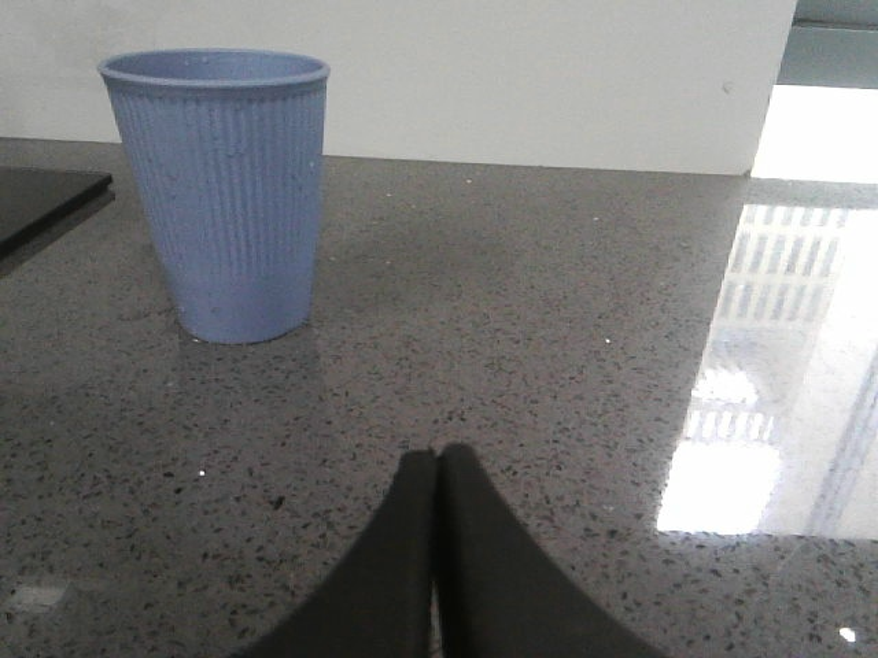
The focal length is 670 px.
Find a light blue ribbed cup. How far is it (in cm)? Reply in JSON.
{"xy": [221, 126], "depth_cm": 22.7}
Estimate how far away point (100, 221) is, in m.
0.40
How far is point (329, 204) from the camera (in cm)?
43.9
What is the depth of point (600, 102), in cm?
52.3
